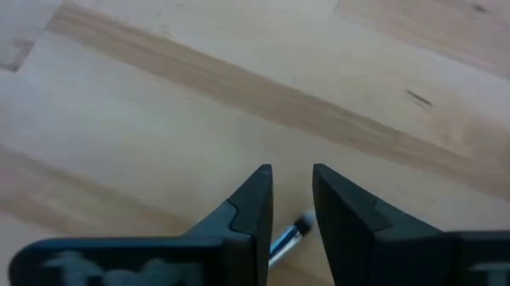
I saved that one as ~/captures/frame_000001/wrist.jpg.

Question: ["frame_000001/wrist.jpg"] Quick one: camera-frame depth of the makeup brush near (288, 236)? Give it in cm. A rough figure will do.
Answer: approximately 12 centimetres

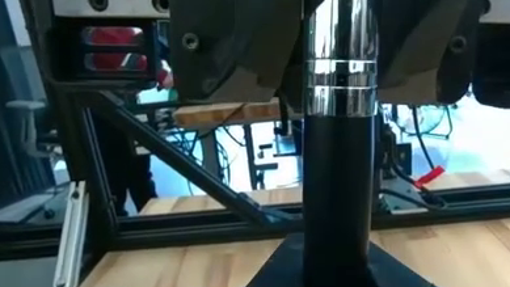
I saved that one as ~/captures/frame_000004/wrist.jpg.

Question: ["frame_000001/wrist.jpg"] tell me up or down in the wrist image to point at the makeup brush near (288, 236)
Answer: down

